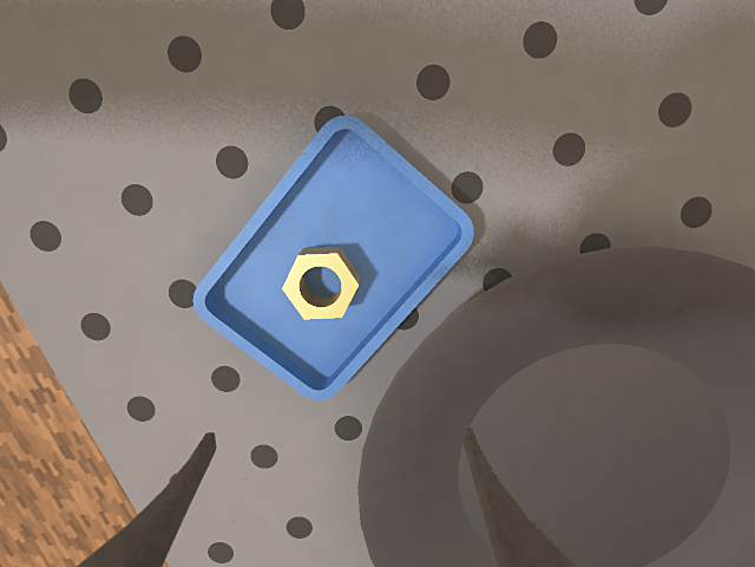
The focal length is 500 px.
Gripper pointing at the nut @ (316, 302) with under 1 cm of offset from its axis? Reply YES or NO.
NO

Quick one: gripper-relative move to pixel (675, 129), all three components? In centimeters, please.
15.4 to the right; 7.6 up; 13.9 forward

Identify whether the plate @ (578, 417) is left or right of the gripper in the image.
right

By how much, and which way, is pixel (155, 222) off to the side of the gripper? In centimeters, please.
10.1 to the left

